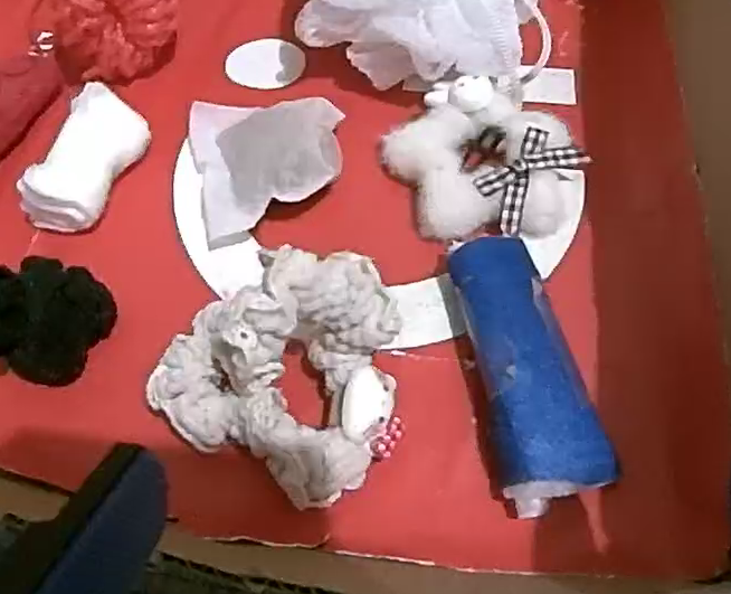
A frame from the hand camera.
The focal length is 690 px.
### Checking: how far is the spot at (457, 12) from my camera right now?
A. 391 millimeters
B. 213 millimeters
B.

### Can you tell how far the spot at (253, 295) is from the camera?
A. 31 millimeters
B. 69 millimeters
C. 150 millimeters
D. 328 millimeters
C.

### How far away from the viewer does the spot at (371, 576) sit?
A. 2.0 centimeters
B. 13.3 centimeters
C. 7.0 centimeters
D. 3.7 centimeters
B.

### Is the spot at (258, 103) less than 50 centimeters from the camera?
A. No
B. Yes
B.

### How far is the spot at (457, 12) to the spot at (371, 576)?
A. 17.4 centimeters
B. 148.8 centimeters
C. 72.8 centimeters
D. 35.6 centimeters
A.

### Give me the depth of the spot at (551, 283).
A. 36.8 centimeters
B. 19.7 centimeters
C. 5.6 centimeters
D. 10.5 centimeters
B.

